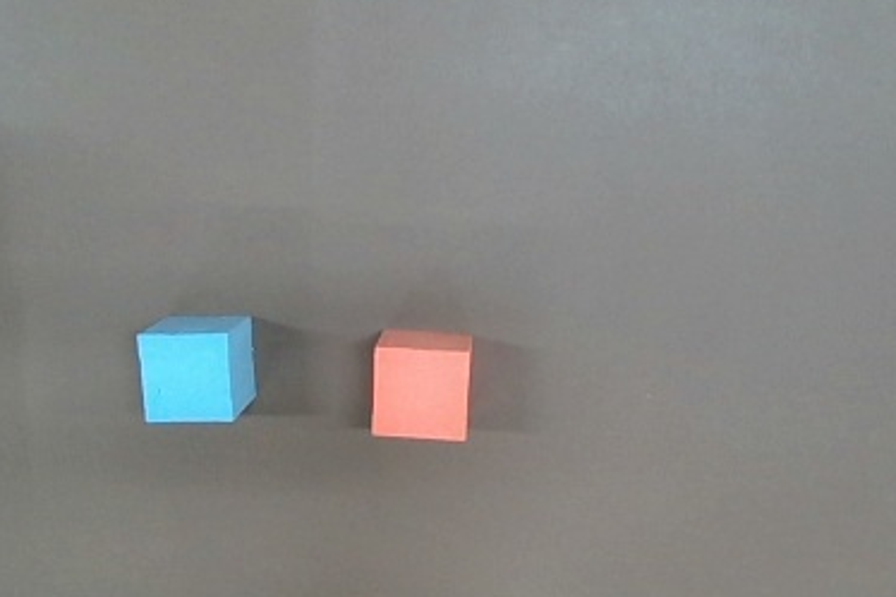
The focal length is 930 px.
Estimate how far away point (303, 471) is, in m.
0.673
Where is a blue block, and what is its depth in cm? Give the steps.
Pixel: (195, 358)
Edge pixels: (143, 371), (253, 367)
Apparent size = √((253 - 143)² + (371 - 367)²) = 110 px
Actual size ≈ 7.2 cm
Depth = focal length · actual size / apparent size = 930 · 7.2 / 110 = 60.9 cm
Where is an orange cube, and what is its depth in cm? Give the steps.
Pixel: (418, 365)
Edge pixels: (419, 436), (423, 331)
Apparent size = √((423 - 419)² + (436 - 331)²) = 105 px
Actual size ≈ 7.0 cm
Depth = focal length · actual size / apparent size = 930 · 7.0 / 105 = 62.0 cm
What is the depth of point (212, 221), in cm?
63.7
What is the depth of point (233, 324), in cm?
61.8
